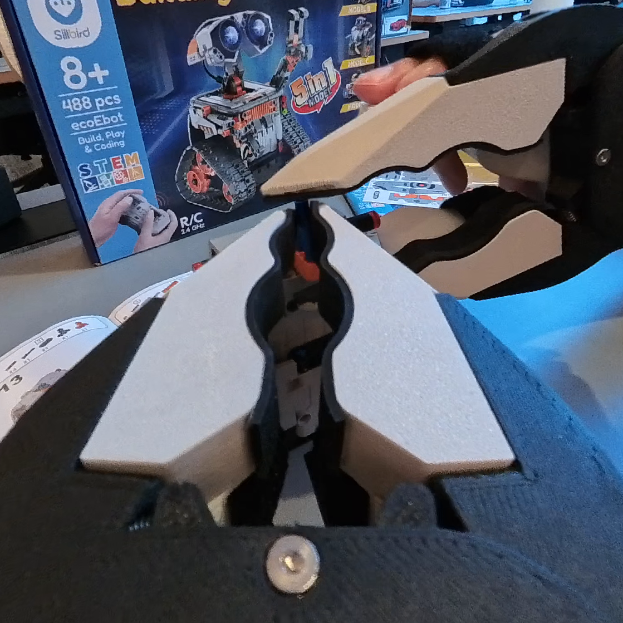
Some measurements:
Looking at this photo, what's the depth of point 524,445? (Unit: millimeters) 70
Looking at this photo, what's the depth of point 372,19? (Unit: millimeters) 405
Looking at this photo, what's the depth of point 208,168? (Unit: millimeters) 391
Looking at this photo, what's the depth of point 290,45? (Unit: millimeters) 371
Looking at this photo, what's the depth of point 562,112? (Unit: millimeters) 147
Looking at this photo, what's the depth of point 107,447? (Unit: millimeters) 70
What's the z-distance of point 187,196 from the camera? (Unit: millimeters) 394
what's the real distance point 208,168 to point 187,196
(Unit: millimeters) 31
